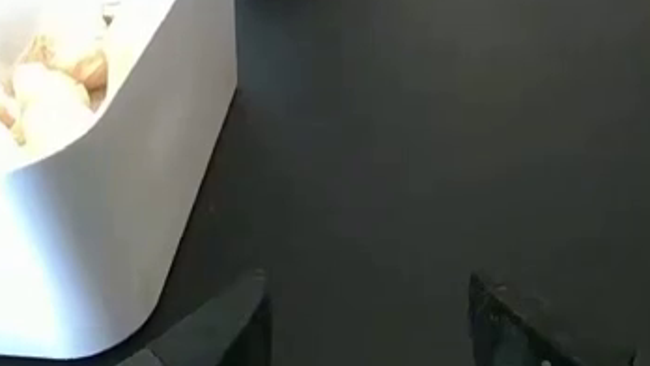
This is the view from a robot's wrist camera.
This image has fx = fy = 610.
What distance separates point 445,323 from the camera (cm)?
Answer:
19.2 centimeters
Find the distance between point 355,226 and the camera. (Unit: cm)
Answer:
22.6 centimeters
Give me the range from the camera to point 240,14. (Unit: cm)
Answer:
36.5 centimeters
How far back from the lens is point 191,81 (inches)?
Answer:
8.6 inches
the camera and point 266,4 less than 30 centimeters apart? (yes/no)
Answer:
no
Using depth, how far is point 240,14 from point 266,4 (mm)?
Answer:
20 millimeters
